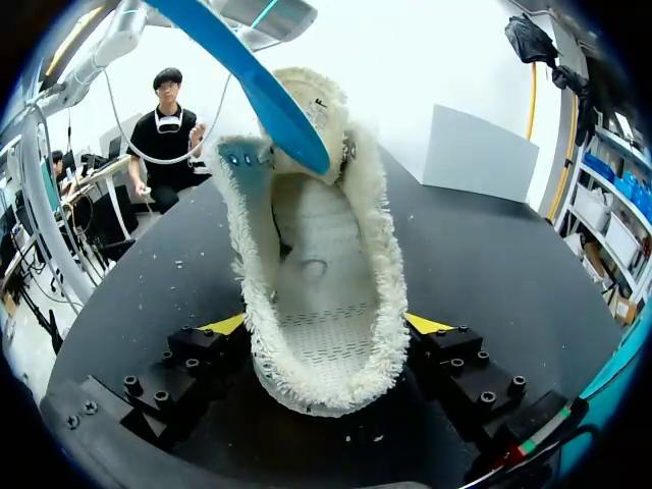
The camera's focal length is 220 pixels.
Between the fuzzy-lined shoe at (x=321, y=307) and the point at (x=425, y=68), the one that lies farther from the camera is the point at (x=425, y=68).
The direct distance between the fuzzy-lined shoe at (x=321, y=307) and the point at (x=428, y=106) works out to 13.2 inches.
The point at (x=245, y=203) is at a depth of 4.0 inches.
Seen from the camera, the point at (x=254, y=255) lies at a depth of 3.6 inches.
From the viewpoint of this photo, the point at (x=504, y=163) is 11.2 inches away.
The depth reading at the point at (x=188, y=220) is 8.6 inches.
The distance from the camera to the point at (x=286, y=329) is 4.4 inches.
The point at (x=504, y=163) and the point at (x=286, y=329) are 17.6 inches apart.
